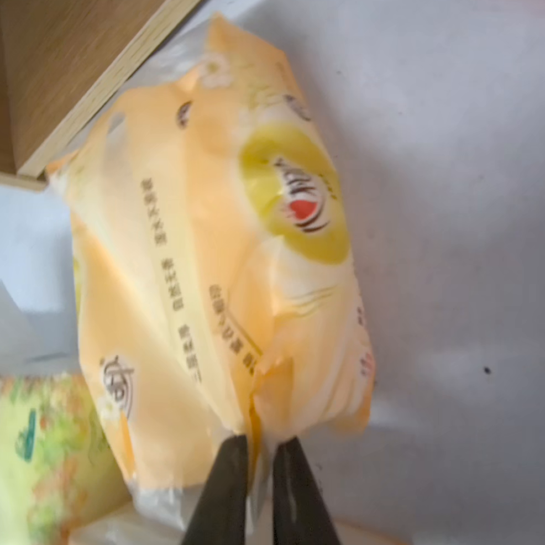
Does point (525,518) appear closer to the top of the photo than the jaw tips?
No.
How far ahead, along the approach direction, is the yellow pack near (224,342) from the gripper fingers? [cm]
Something like 0.7 cm.
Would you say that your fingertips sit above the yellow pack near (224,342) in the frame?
No.
